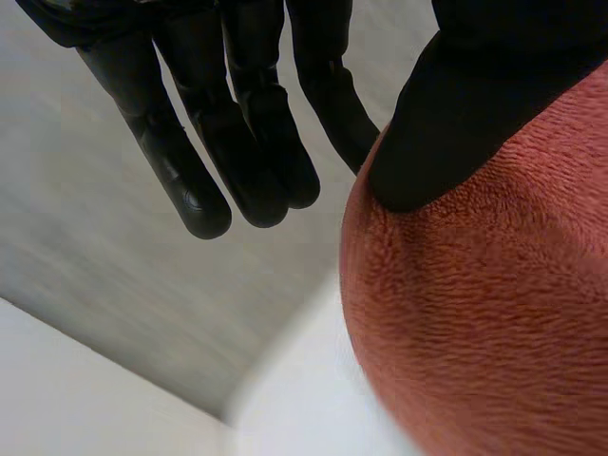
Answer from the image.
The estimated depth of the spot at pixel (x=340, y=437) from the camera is 0.392 meters.
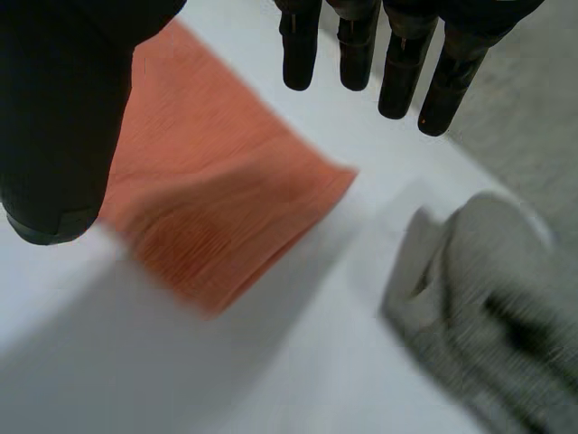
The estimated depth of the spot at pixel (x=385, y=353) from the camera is 0.214 meters.
